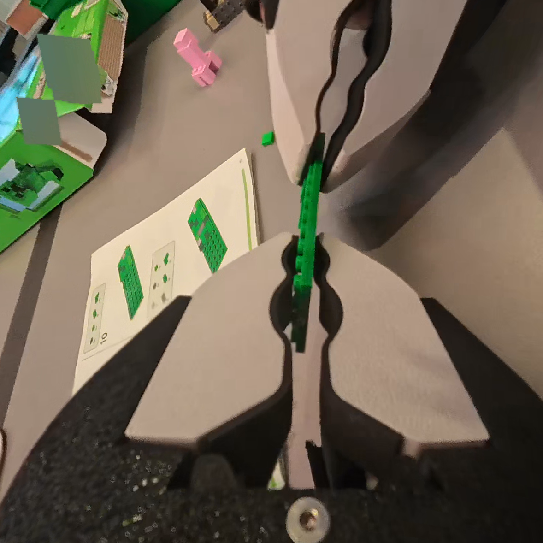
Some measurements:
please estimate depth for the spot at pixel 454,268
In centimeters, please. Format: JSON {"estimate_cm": 14.4}
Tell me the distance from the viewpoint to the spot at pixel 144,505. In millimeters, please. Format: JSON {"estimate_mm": 54}
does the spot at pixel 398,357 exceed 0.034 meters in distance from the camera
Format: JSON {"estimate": true}
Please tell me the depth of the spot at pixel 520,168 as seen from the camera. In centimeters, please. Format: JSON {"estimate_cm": 14.0}
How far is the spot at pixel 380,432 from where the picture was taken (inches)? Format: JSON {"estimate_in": 2.6}
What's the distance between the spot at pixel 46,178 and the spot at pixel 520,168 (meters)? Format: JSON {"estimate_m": 0.436}
